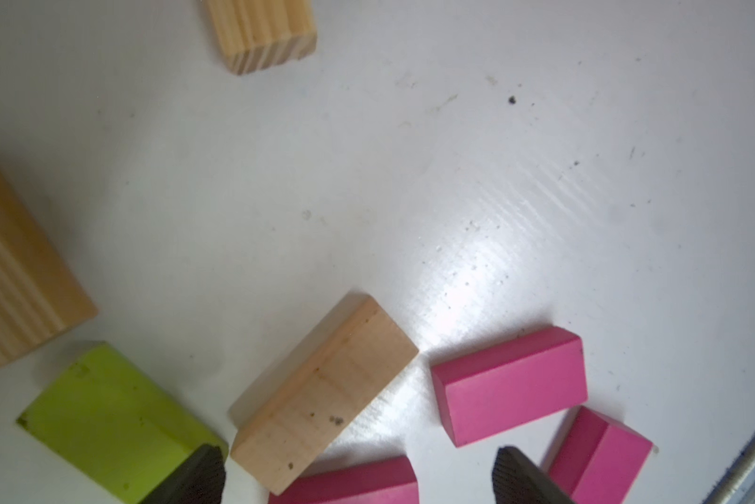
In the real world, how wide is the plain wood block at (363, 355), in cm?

2.7 cm

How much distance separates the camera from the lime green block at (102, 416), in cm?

Roughly 10.4 cm from the viewpoint.

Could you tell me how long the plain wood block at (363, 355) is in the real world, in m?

Probably 0.073 m.

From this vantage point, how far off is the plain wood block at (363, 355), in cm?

Around 11.3 cm.

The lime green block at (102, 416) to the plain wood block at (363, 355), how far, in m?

That's roughly 0.088 m.

